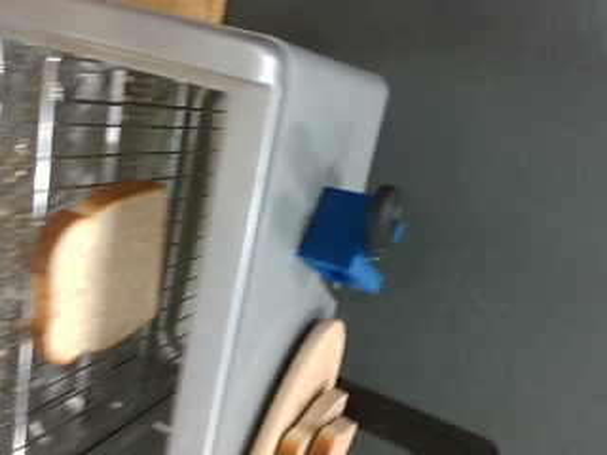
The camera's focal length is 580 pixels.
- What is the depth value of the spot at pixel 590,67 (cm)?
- around 51.6 cm
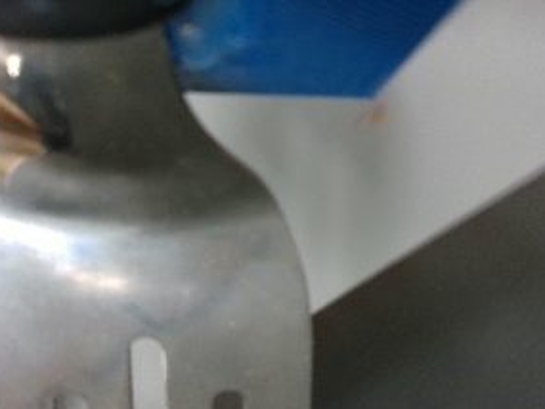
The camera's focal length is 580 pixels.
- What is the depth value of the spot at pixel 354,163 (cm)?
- around 15.1 cm
